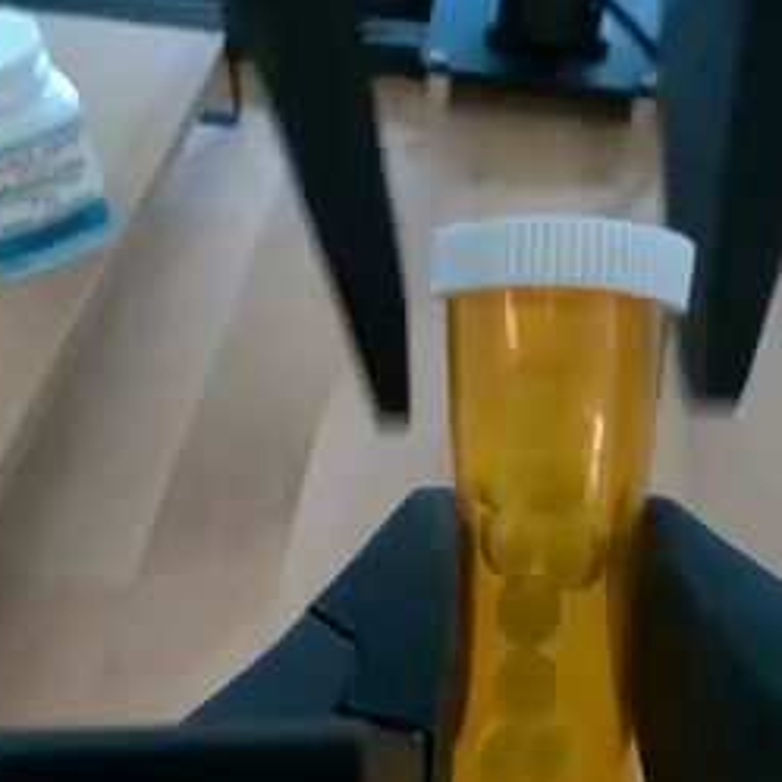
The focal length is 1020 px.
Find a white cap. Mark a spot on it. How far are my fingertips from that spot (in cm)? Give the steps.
Where the fingertips would meet: at (557, 548), depth ≈ 11.0 cm
White cap: at (513, 252), depth ≈ 10.4 cm
Forward = object depth − fingertip depth = 10.4 − 11.0 = -0.6 cm
Right of the fingertips ≈ -0.5 cm
Down from the fingertips ≈ -3.1 cm
Distance = √(forward² + right² + down²) = √((-0.6)² + (-0.5)² + (-3.1)²) = 3.2 cm
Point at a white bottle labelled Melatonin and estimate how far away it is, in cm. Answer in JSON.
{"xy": [20, 174], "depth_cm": 34.6}
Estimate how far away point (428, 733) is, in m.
0.061
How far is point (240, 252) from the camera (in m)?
0.467
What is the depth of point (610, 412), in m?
0.104
